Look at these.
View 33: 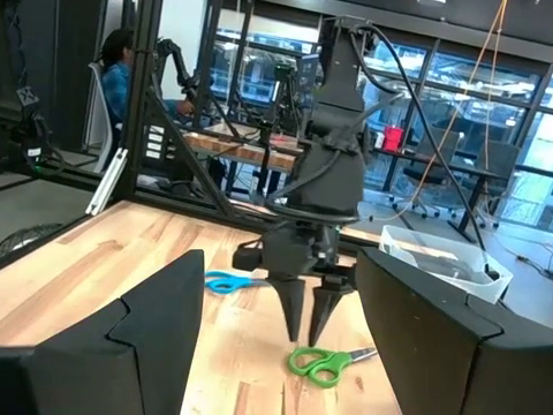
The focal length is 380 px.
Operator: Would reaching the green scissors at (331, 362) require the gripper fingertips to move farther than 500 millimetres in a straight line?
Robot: nope
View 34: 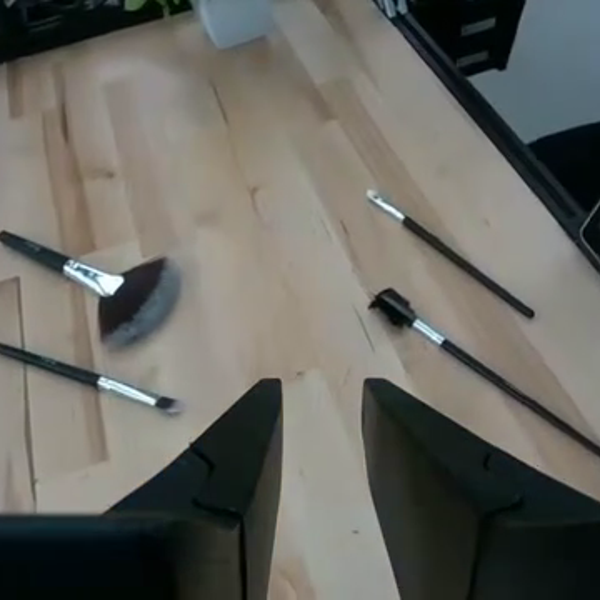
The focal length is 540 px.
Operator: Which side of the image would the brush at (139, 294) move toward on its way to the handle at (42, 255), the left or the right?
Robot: left
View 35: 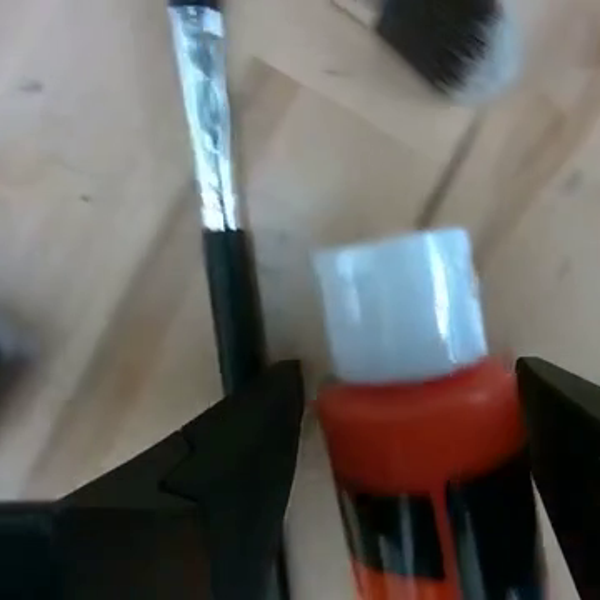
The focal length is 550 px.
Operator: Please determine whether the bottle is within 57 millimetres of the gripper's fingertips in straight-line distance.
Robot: yep
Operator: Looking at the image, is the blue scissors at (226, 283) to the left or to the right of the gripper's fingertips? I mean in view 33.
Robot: left
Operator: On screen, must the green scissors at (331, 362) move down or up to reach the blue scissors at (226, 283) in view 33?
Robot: up
